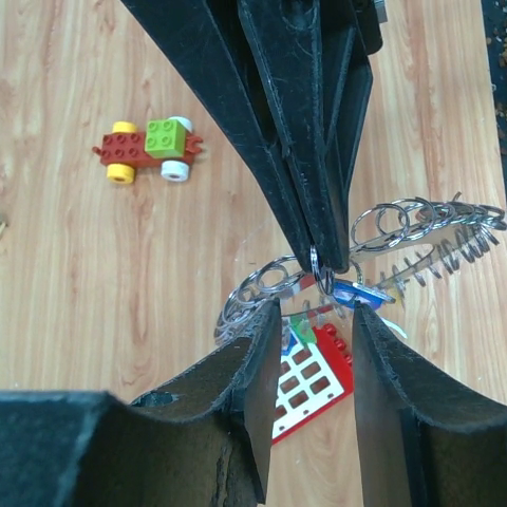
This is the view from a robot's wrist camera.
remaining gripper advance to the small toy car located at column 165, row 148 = 27.9 cm
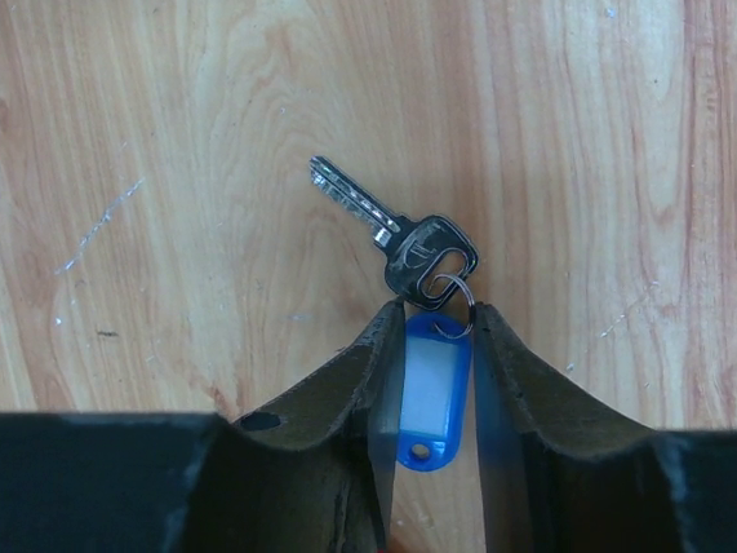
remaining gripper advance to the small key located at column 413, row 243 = 1.4 cm
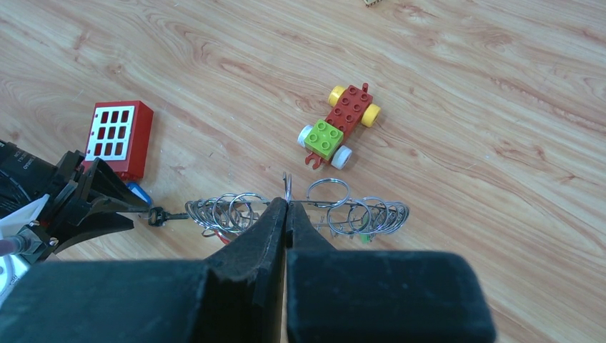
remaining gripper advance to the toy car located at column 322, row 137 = 16.0 cm
